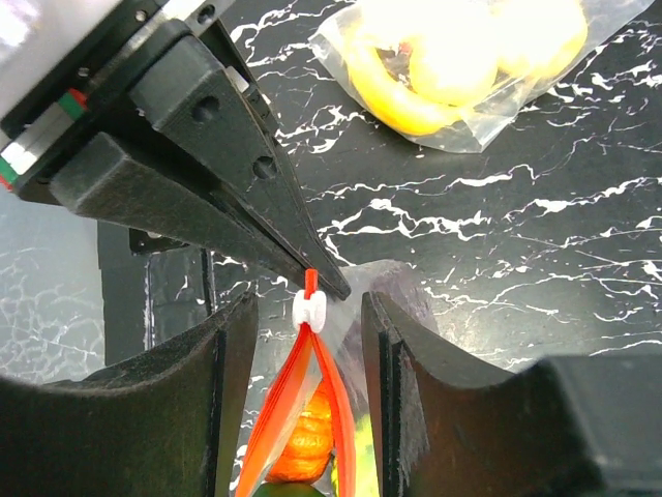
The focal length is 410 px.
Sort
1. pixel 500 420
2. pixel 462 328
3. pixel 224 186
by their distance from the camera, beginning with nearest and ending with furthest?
pixel 500 420, pixel 224 186, pixel 462 328

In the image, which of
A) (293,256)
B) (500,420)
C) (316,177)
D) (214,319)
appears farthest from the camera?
(316,177)

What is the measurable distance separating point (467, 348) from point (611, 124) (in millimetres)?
257

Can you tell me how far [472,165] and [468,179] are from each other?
1.6 centimetres

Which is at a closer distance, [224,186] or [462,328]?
[224,186]

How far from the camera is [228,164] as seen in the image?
12.4 cm

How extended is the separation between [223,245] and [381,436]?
81 millimetres

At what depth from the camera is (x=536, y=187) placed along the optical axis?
0.389 meters

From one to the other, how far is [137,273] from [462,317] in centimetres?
34.4

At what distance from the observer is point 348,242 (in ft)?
1.347

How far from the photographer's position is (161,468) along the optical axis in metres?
0.065

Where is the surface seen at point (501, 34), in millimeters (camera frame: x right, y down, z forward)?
(147, -188, 349)

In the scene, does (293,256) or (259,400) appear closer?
(293,256)

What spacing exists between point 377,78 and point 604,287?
282 mm

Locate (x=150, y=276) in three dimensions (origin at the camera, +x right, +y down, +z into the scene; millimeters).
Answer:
(-197, 27, 441)

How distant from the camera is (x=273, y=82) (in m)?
0.458

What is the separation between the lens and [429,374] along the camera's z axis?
0.071 meters

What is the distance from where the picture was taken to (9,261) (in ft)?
1.568

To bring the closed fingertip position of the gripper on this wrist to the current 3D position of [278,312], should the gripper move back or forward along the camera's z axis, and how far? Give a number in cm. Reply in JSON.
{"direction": "forward", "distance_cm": 26.0}

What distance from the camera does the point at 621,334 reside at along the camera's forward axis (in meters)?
0.354

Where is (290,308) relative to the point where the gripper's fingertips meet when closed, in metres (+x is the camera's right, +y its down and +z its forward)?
(-0.034, 0.039, 0.259)

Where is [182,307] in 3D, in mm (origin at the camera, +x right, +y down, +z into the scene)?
(-158, 58, 430)

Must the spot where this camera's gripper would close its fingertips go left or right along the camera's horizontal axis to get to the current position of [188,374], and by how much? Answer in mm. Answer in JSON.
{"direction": "left", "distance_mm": 18}

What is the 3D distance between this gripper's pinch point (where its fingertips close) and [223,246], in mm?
36

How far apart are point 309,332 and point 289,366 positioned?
0.055 ft

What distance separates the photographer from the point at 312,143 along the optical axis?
43.7 cm

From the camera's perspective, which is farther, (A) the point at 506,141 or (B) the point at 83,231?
(B) the point at 83,231
